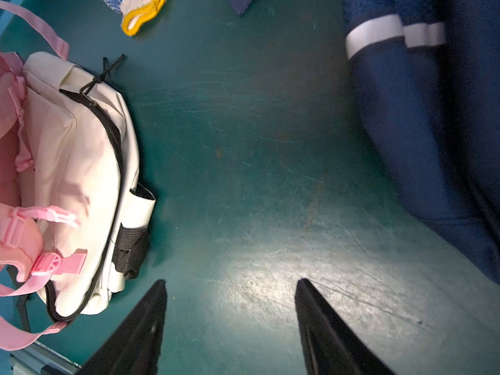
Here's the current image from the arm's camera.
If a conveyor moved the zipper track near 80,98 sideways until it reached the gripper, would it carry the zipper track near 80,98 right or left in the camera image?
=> right
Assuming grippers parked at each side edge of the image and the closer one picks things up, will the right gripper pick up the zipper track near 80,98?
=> no
